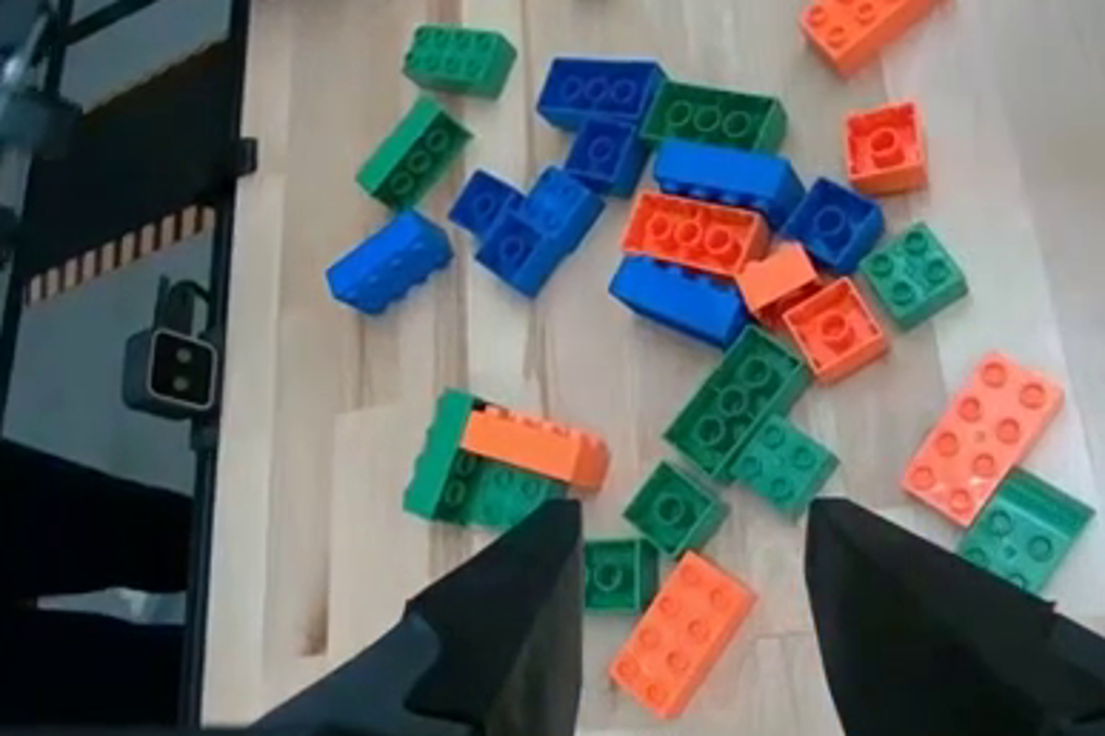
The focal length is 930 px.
### Which is horizontally closer to the left edge of the image, the green block @ [915, 280] or the blue block @ [675, 295]?
the blue block

### To find the green block @ [915, 280] in a copy of this photo flipped top-to-bottom, should you look on the right or left?
right

